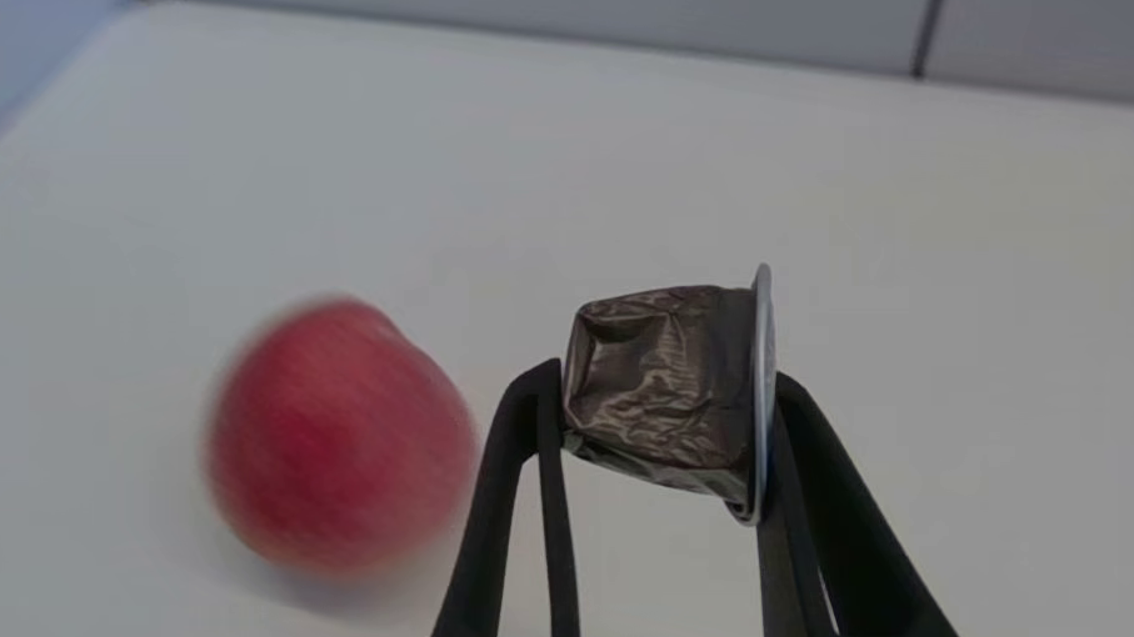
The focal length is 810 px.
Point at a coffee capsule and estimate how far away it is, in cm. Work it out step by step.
Position in the image: (665, 390)
Opposite edges: (563, 394), (774, 394)
Span in the image = 774 − 563 = 211 px
Actual span ≈ 2.9 cm
Distance = focal length × actual span ÷ span in the image = 810 × 2.9 ÷ 211 = 11.1 cm
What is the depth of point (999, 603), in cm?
22.9
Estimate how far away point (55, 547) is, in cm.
26.1
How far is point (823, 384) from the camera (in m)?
0.273
